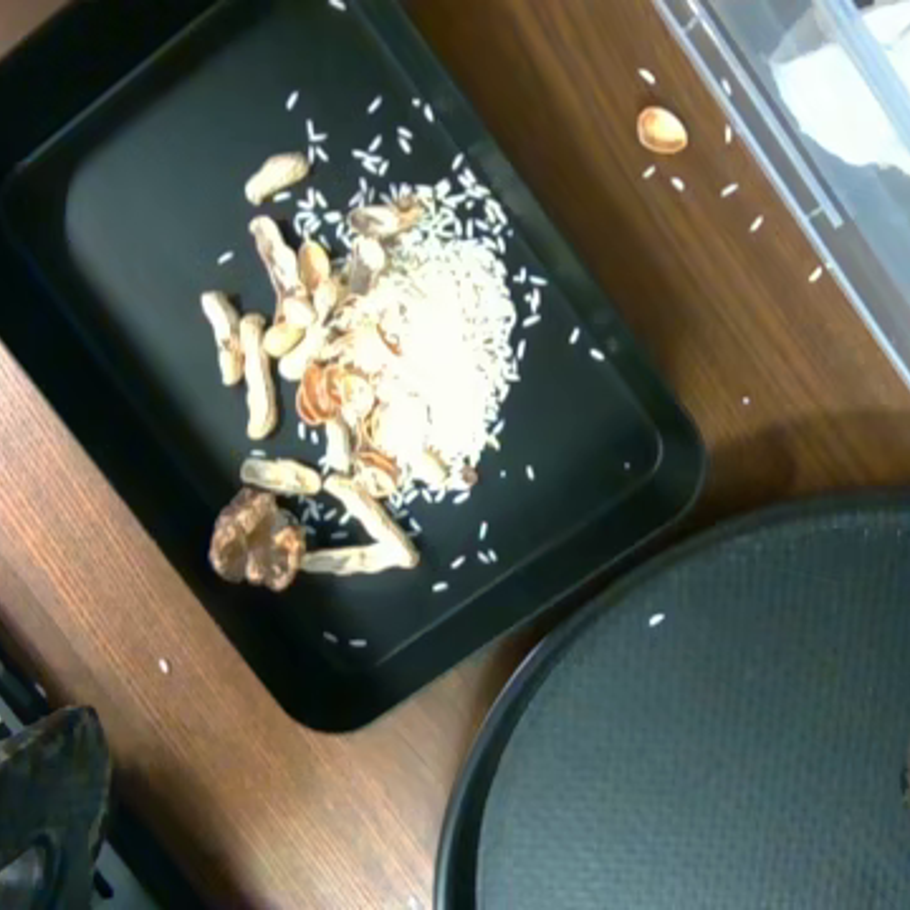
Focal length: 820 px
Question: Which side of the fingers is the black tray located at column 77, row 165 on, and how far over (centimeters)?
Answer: Left by 17.6 centimeters

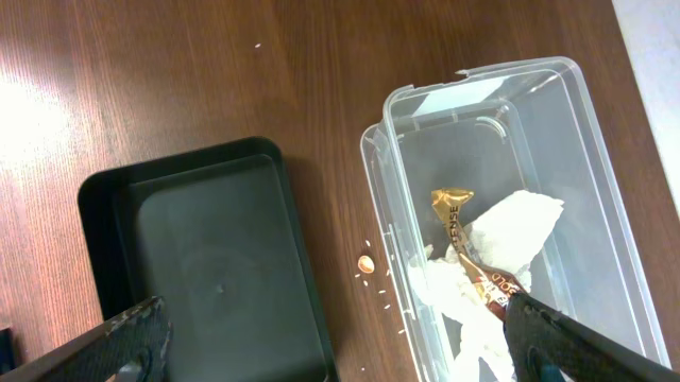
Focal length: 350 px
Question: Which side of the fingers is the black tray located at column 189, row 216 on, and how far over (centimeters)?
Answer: Left by 15.5 centimeters

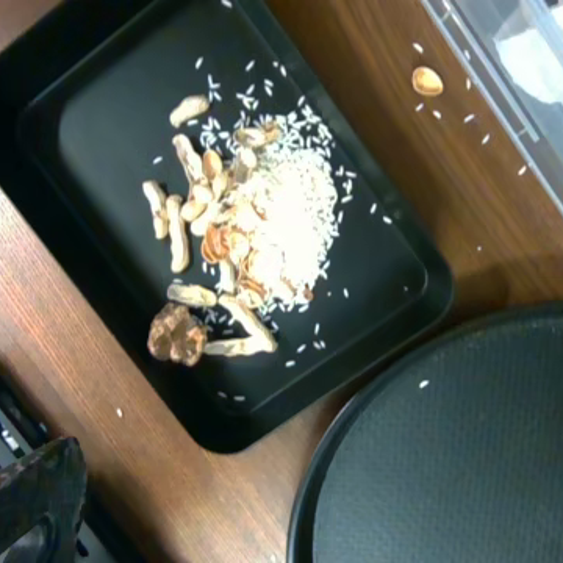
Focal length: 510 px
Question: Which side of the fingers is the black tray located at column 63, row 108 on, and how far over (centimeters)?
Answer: Left by 17.8 centimeters

